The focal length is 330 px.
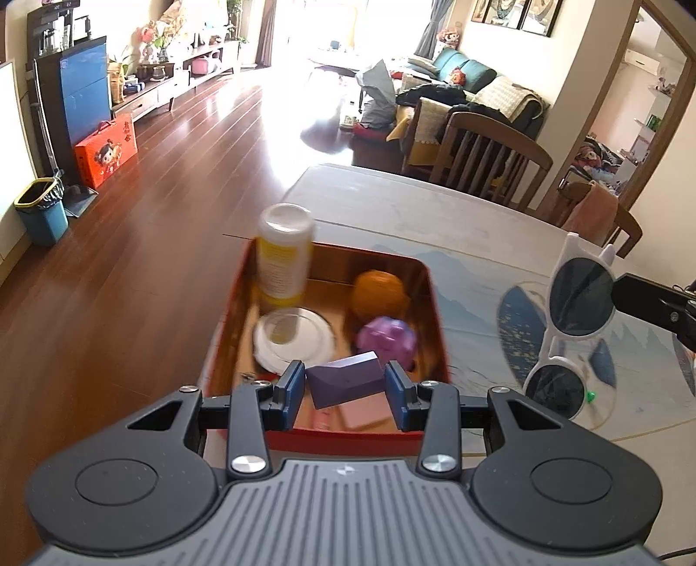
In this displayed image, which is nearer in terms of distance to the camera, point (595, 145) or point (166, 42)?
point (166, 42)

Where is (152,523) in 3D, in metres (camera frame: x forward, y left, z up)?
(0.038, 0.033, -0.041)

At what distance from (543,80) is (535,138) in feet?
1.59

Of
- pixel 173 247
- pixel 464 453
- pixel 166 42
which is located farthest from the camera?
pixel 166 42

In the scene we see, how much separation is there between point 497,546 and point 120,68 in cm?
261.8

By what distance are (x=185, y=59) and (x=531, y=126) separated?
3025 millimetres

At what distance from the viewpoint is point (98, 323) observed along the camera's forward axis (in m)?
1.01

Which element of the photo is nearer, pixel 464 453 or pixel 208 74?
pixel 464 453

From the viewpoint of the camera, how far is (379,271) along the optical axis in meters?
0.32

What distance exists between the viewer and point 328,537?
4.2 cm

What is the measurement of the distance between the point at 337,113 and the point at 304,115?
0.31m

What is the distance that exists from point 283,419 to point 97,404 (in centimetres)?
114.4

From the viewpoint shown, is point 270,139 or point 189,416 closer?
point 189,416

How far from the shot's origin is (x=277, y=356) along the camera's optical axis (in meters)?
0.27

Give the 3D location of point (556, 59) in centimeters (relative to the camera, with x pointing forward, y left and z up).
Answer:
(143.0, -145.1, 157.2)

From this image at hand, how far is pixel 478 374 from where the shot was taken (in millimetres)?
331

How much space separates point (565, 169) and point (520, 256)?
6.789 ft

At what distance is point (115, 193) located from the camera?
1506 millimetres

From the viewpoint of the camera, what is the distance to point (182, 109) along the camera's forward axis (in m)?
2.40

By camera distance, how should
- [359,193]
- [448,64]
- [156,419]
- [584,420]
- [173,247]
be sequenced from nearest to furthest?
[156,419] → [584,420] → [359,193] → [173,247] → [448,64]

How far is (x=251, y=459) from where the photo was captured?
61mm

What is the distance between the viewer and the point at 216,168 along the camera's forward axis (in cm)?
183.0

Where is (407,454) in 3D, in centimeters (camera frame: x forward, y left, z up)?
(25.5, -5.6, -14.3)
